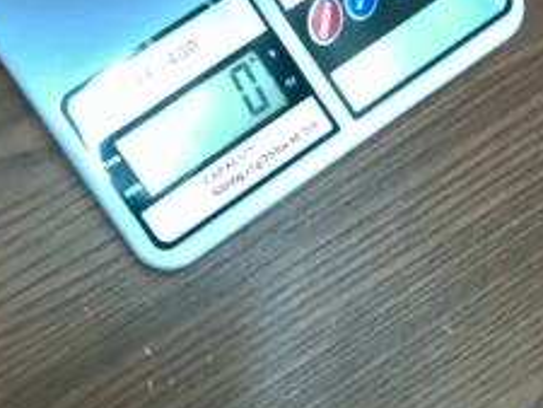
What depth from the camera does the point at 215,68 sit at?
239 millimetres

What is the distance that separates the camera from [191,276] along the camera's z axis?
0.250 m

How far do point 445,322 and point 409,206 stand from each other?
0.040 metres

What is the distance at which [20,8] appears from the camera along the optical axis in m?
0.231

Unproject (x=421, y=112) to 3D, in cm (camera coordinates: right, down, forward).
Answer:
(5.0, -3.1, 26.7)

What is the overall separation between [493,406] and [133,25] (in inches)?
6.55

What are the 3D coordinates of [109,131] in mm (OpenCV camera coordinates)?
(-48, -21, 233)

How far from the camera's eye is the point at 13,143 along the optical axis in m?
0.249

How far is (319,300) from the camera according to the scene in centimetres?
25.4

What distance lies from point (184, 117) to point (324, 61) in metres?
0.047

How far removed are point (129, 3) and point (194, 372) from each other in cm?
11.5

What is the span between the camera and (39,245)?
0.245 meters

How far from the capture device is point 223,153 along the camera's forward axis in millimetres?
239

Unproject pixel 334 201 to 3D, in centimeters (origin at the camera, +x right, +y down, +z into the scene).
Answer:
(2.0, -0.1, 25.9)

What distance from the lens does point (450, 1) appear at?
10.05 inches

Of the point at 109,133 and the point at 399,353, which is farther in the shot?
the point at 399,353

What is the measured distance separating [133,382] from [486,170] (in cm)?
13.5

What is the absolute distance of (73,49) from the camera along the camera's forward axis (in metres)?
0.232
